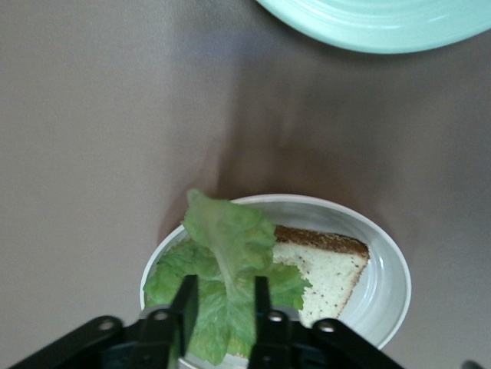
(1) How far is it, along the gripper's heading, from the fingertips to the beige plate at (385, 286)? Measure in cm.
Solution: 5.4 cm
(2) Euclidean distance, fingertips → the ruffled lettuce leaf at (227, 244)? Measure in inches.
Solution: 1.1 in
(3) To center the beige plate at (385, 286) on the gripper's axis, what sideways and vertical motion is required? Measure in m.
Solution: right by 0.115 m / down by 0.022 m
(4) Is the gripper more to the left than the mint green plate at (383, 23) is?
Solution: yep
